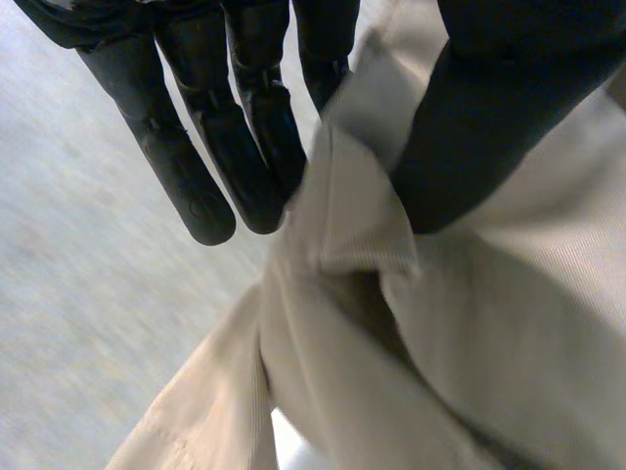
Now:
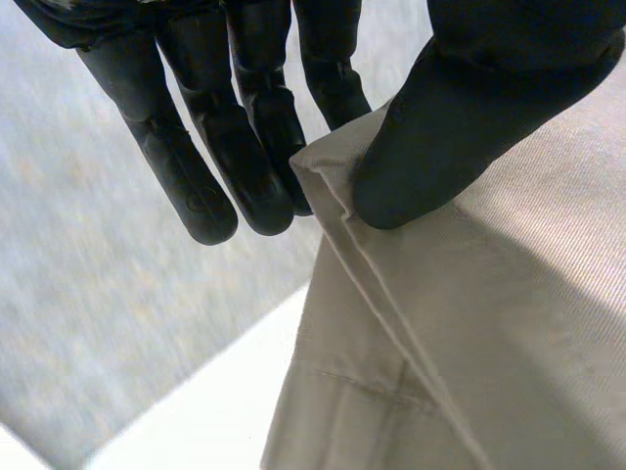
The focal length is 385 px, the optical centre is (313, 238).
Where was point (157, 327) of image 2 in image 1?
[128, 427]
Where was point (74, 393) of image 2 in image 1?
out of view
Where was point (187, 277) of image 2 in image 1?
[165, 361]
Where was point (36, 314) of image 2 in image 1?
out of view
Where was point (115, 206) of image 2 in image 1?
[79, 280]
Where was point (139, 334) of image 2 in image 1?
[104, 439]
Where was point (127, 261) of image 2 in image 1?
[92, 346]
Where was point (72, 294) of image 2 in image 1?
[21, 392]
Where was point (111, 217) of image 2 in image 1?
[74, 294]
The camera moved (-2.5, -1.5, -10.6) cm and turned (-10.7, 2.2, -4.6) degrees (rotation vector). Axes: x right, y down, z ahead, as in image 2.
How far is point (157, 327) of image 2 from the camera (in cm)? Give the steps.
In image 1: (128, 427)
Lens distortion: small
With the camera's turn undone = (128, 427) rotated by (10.7, -2.2, 4.6) degrees = (111, 332)
Shift in x = 111 - 157 = -46 px
Pixels from centre = 111 - 313 = -202 px
Depth = (focal length * move right - pixels from centre * move ahead) / shift = (385 * (-2.5) - (-202) * (-10.6)) / (-46) = (-962.5 - 2141.2) / (-46) = -3103.7 / (-46) = 67.5 cm
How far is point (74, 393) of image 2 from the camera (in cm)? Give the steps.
In image 1: out of view, so can't triangulate
Depth by eye ~ 63.3 cm
